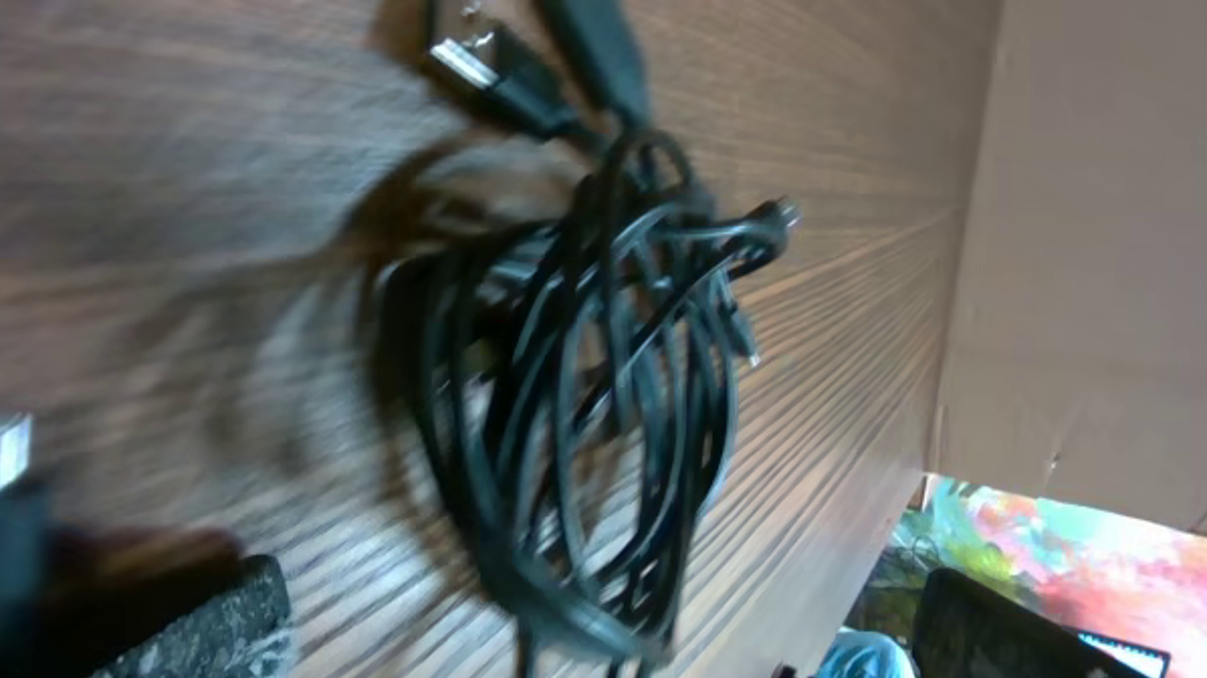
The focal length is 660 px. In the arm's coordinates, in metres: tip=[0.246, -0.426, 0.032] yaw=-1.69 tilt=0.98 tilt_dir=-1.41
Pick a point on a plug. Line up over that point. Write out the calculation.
Plug: pixel (485, 61)
Going straight down, the gripper lands at: (521, 562)
Offset right in the image ≈ 0.012 m (measured parallel to the ground, though from here the point appears left of the landing spot)
Offset up in the image ≈ 0.078 m
Image right, in the arm's axes = (cos(yaw), sin(yaw)) = (cos(-1.69), sin(-1.69)) = (-0.119, -0.993)
Image up, in the arm's axes = (-sin(yaw), cos(yaw)) = (0.993, -0.119)
Move = offset right × image right + offset up × image up = 0.012 × (-0.119, -0.993) + 0.078 × (0.993, -0.119) = (0.076, -0.021) m
Target = tip + move = (0.246, -0.426) + (0.076, -0.021) = (0.322, -0.447) m
Length of the move = √(0.076² + (-0.021)²) = 0.079 m
Lined up before the move (within 0.02 m)? 0.079 ≥ 0.02, so no
